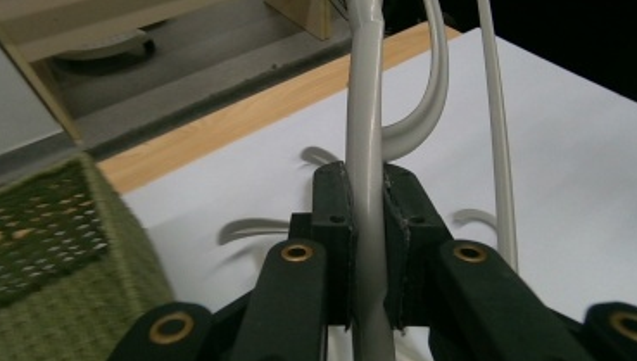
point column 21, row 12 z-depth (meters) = 1.09
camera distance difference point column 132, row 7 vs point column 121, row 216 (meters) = 0.94
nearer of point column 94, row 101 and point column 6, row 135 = point column 6, row 135
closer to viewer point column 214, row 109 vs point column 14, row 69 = point column 14, row 69
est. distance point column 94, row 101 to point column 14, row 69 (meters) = 0.41
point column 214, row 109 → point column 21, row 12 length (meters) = 0.63
